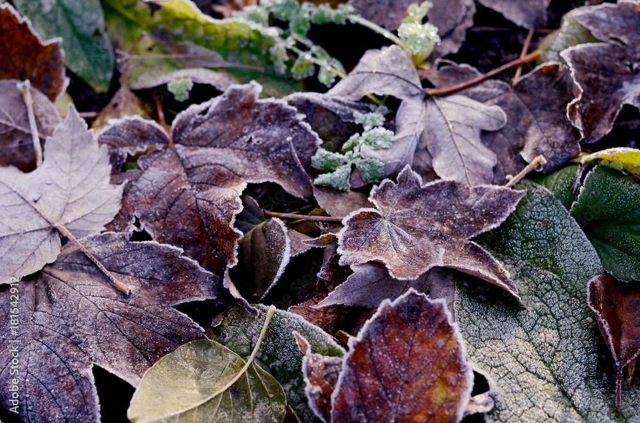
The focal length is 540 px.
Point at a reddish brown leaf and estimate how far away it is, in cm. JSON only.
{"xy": [212, 169], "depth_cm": 15.8}
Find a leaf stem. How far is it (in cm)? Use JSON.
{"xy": [486, 75], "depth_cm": 17.9}
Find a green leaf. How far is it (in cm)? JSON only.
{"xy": [261, 259], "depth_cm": 14.4}
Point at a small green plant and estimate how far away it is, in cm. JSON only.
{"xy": [355, 153], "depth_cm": 15.6}
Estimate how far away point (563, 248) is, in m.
0.146
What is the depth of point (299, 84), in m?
0.187
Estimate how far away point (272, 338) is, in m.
0.136
